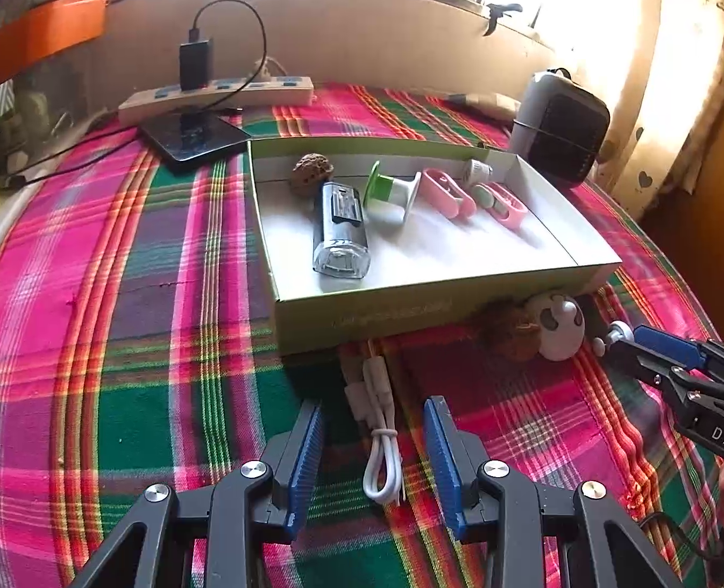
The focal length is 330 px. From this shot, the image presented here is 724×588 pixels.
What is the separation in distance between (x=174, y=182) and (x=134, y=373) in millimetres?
160

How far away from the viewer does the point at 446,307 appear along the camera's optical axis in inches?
5.87

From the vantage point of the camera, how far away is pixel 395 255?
0.192 meters

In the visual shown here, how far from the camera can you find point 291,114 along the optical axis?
32.9 cm

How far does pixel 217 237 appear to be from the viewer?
7.10 inches

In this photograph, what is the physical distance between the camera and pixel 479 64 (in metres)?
0.507

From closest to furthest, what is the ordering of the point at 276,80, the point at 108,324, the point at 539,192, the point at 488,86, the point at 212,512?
the point at 212,512 → the point at 108,324 → the point at 539,192 → the point at 276,80 → the point at 488,86

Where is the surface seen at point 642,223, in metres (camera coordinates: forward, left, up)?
(0.753, -0.879, 0.248)

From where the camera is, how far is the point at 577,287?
189 millimetres

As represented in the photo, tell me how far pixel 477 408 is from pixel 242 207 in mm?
182

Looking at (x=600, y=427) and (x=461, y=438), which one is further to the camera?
(x=600, y=427)

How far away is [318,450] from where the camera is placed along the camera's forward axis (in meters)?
0.099

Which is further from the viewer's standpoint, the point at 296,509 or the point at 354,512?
the point at 354,512

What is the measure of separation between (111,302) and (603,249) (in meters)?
0.326

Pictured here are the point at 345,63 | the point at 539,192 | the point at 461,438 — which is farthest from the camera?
the point at 345,63

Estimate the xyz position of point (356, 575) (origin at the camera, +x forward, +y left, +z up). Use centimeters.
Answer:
(8.4, 0.3, -9.6)

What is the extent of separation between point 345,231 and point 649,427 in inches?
8.76

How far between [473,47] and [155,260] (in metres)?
0.642

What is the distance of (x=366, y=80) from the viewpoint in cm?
50.2

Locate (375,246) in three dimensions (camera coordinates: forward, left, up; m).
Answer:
(0.195, -0.008, 0.028)

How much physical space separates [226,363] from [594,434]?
18.7 centimetres

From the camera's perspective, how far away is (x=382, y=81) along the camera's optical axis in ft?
1.672

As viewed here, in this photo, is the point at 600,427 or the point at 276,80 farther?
the point at 276,80
